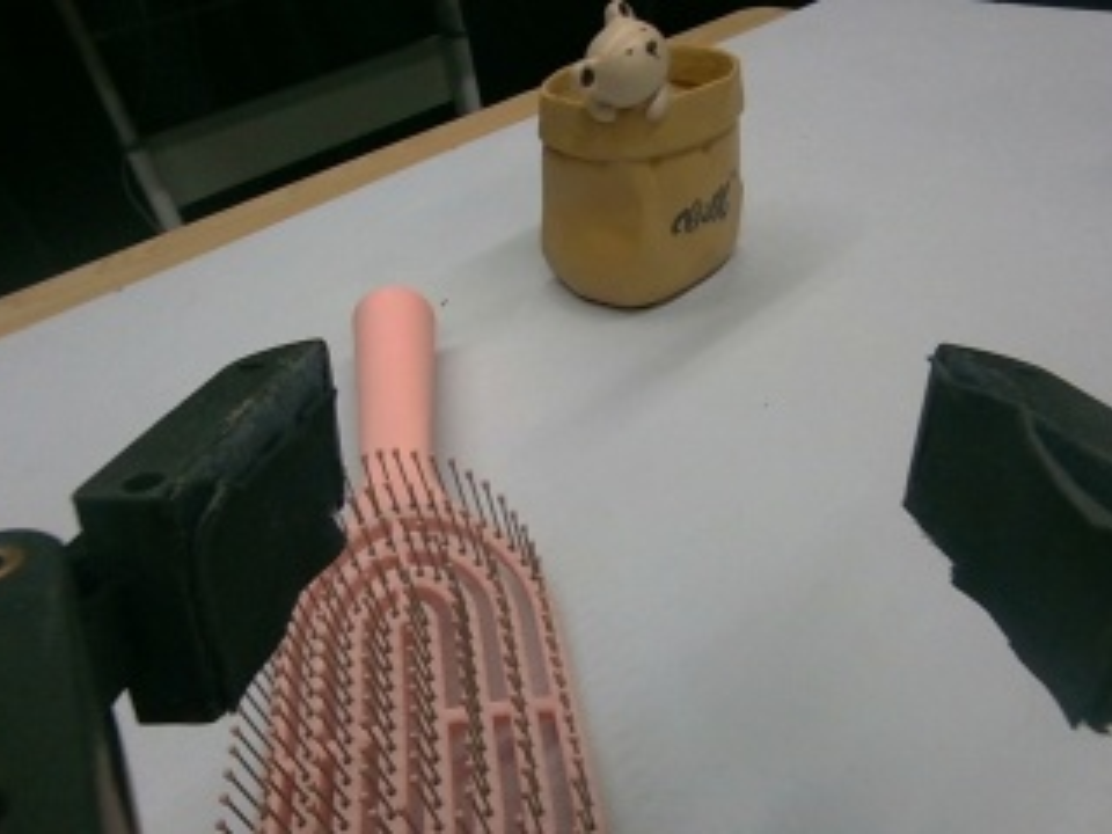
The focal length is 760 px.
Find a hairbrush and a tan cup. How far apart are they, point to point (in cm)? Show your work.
Hairbrush: at (411, 724), depth ≈ 17.4 cm
Tan cup: at (641, 178), depth ≈ 26.4 cm
Gap in the image plane ≈ 16.6 cm
Depth gap = 26.4 − 17.4 = 9.0 cm
Straight-line distance = √(gap in the image plane² + depth gap²) = √(16.6² + 9.0²) = 18.9 cm
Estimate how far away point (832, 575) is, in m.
0.196
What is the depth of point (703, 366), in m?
0.268
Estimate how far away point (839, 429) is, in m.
0.236
